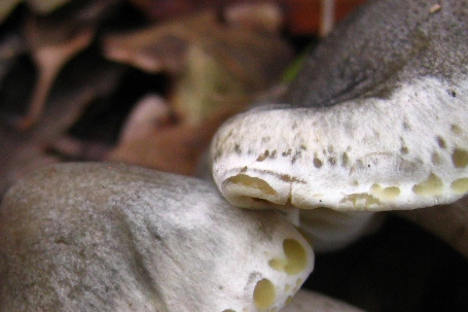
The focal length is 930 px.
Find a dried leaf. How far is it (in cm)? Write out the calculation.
Location: (207, 60)
Edges: (106, 54), (285, 66)
Apparent span = sqrt((285 - 106)^2 + (66 - 54)^2) = 179 px
Physical span: about 3.9 cm
Distance = focal length * physical span / apparent span = 930 * 3.9 / 179 = 20.3 cm
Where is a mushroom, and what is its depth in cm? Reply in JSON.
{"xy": [123, 290], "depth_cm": 12.4}
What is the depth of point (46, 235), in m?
0.129
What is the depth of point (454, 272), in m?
0.175
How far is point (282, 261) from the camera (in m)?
0.125
